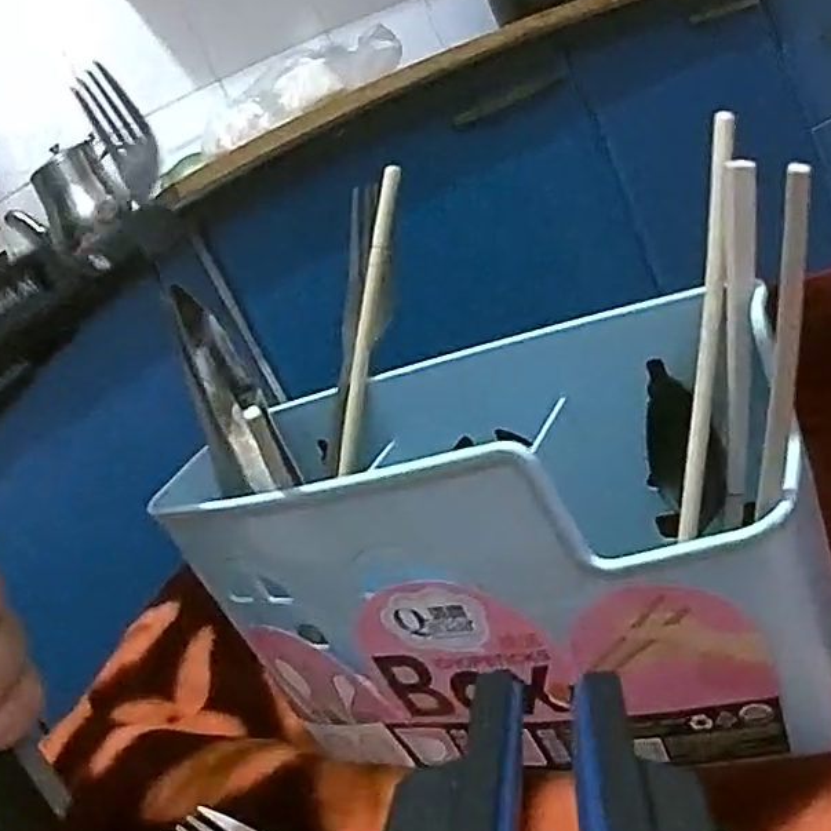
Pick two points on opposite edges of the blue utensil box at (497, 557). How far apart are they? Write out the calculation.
Physical size ≈ 12.5 cm
Edges: (444, 357), (553, 764)
Size in pixels = √((553 - 444)² + (764 - 357)²) = 421 px
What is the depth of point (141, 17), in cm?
101.8
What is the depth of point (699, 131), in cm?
100.8
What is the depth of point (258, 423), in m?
0.283
